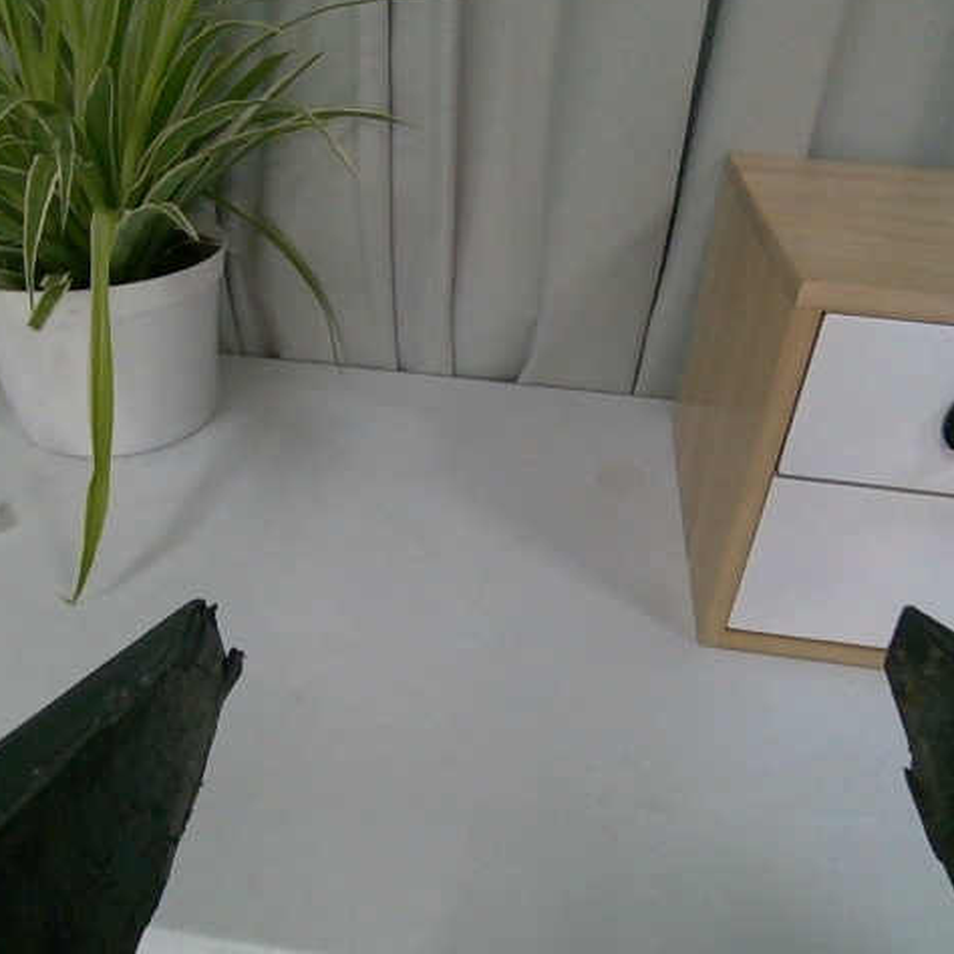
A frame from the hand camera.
Q: How much approach distance remains between the fingertips and the drawer at pixel (886,401)? Round it. Reply in plain English.
A: Looks like 10 inches.
Q: what's the side-to-side gap from the fingers to the drawer at pixel (886,401)
Round it. Reply in plain English.
A: Best guess: 7 inches to the right.
